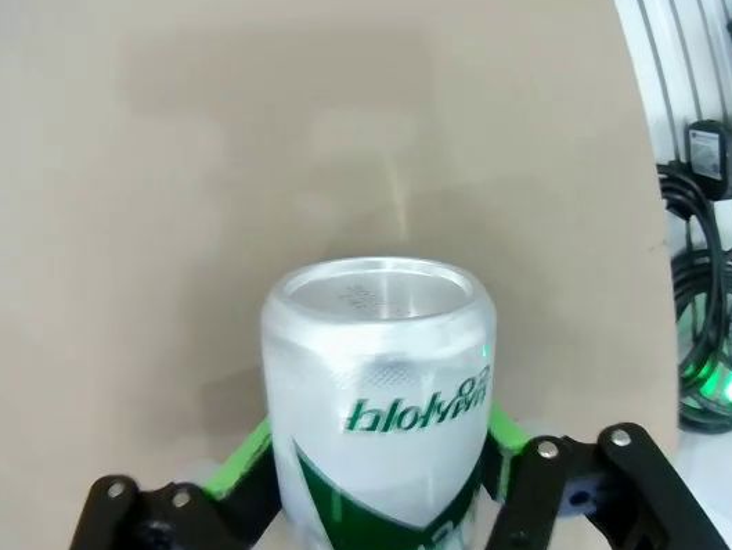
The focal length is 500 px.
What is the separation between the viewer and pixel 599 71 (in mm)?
127

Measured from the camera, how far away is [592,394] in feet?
0.52

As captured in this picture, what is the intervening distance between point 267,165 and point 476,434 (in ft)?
0.26

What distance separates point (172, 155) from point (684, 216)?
1.067ft

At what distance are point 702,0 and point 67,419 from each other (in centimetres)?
42.7

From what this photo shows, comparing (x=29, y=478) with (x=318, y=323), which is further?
(x=29, y=478)

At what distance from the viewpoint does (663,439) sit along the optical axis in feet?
0.57

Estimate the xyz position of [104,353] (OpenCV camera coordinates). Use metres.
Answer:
(-0.074, 0.023, 0.127)

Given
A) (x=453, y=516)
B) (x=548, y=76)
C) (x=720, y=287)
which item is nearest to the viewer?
(x=453, y=516)

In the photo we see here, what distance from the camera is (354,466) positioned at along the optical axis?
3.52 inches

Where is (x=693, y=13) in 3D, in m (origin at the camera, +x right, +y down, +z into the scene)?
(0.229, -0.179, 0.262)

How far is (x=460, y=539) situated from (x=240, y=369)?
74 mm

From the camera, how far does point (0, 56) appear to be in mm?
99

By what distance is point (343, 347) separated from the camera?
85mm

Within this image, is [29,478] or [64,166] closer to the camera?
[64,166]

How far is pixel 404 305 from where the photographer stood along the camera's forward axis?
10.8 cm

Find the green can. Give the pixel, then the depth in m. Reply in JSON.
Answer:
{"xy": [379, 409], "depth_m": 0.086}

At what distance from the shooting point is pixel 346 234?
0.424 feet
